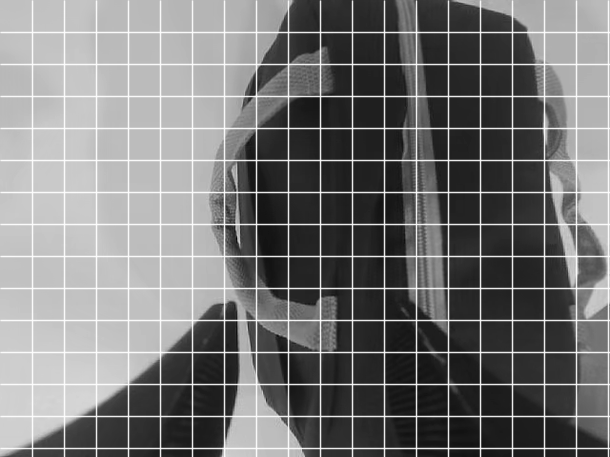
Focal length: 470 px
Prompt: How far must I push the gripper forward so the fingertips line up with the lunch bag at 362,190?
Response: Around 2.4 cm.

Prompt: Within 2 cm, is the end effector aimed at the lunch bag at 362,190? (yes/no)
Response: No.

